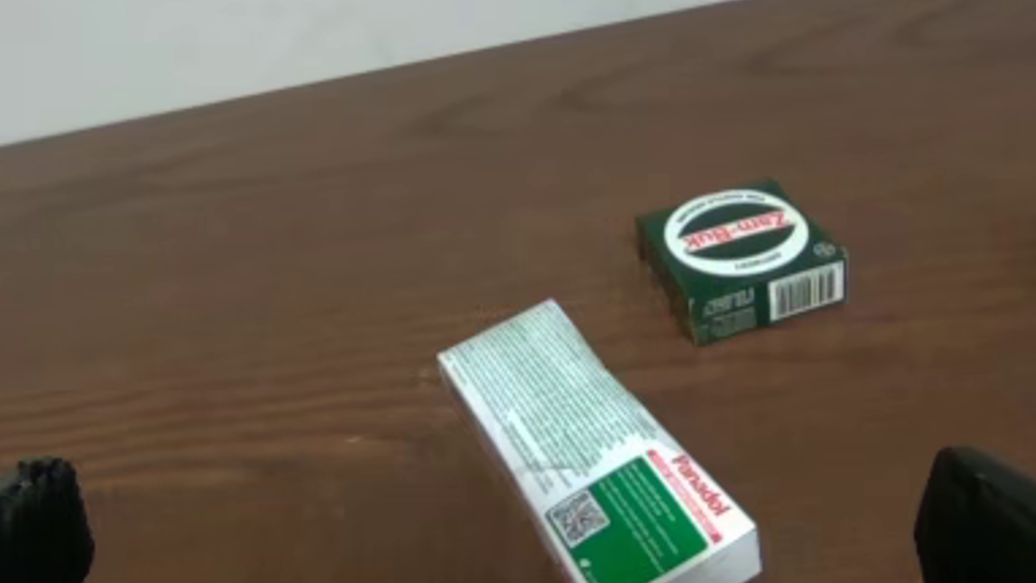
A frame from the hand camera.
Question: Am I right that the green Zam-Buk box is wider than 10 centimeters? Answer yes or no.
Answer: no

